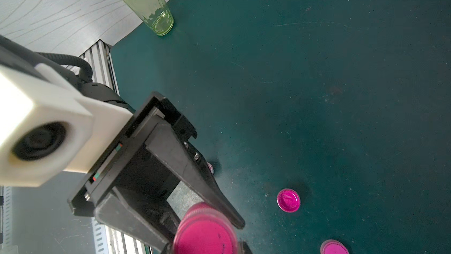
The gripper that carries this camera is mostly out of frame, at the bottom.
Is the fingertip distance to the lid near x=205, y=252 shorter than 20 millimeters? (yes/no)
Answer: Yes
